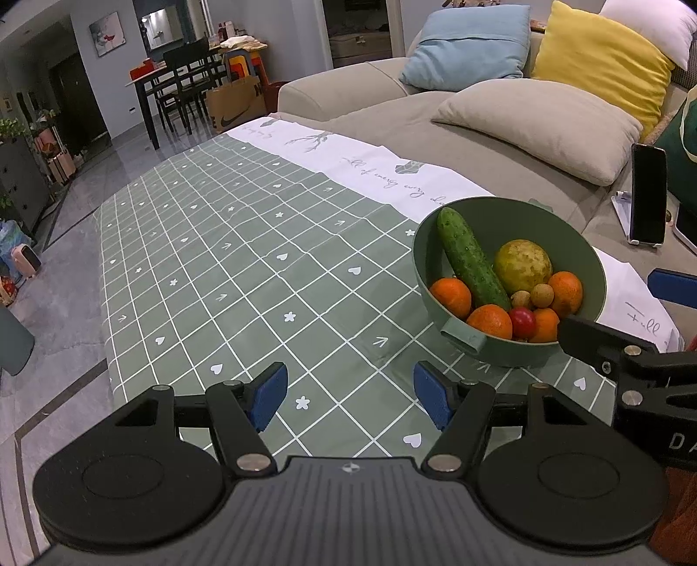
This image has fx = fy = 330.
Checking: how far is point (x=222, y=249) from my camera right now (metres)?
0.467 m
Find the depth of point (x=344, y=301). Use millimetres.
369 mm
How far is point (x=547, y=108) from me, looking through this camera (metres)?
0.506 m
